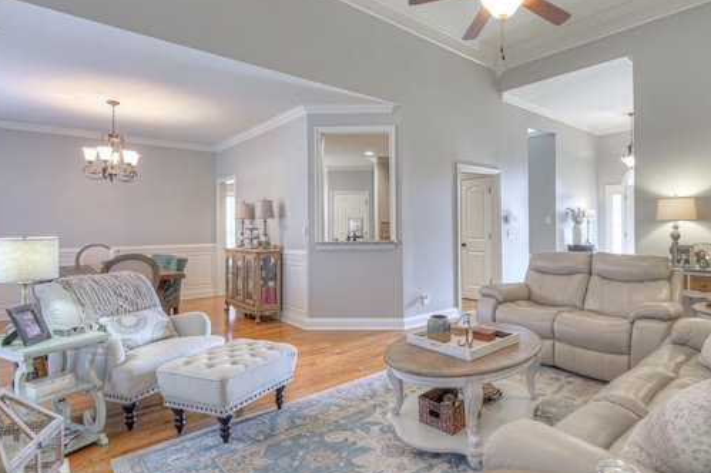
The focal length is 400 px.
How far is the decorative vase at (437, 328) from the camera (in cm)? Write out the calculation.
Opposite edges: (439, 314), (439, 341)
Physical span ≈ 17.0 cm
Span in pixels = 341 − 314 = 27 px
Distance = focal length × physical span / span in pixels = 400 × 17.0 / 27 = 251.9 cm
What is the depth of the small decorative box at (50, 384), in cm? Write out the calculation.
Opposite edges: (24, 393), (75, 376)
Physical span ≈ 29.6 cm
Span in pixels = √((75 − 24)² + (393 − 376)²) = 54 px
Distance = focal length × physical span / span in pixels = 400 × 29.6 / 54 = 219.3 cm
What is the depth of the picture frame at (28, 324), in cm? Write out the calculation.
Opposite edges: (18, 305), (37, 343)
Physical span ≈ 23.3 cm
Span in pixels = √((37 − 18)² + (343 − 305)²) = 42 px
Distance = focal length × physical span / span in pixels = 400 × 23.3 / 42 = 221.9 cm
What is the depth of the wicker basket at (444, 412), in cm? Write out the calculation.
Opposite edges: (418, 411), (464, 411)
Physical span ≈ 26.2 cm
Span in pixels = 464 − 418 = 46 px
Distance = focal length × physical span / span in pixels = 400 × 26.2 / 46 = 227.8 cm
